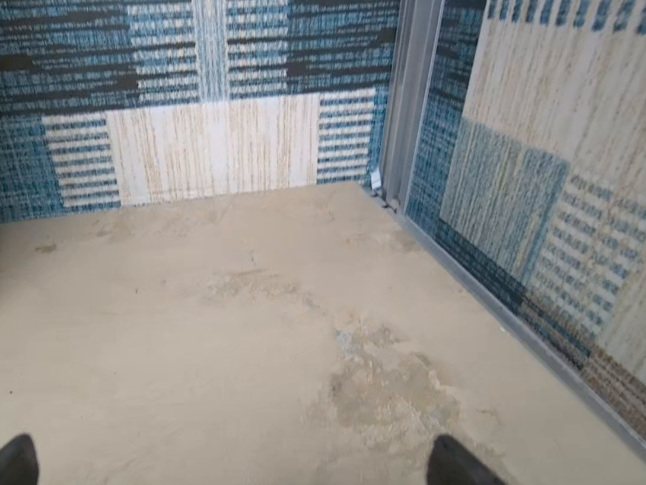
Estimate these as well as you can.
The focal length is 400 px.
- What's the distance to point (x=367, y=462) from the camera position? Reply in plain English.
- The image puts point (x=367, y=462) at a depth of 9.1 inches.
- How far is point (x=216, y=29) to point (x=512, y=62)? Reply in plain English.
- The distance of point (x=216, y=29) from point (x=512, y=62) is about 11.1 inches.
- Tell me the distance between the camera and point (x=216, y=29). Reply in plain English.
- Measured from the camera, point (x=216, y=29) is 16.4 inches away.
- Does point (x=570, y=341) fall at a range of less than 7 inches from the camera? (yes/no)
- no
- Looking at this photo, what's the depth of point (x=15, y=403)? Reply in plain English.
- The camera sees point (x=15, y=403) at a depth of 8.8 inches.
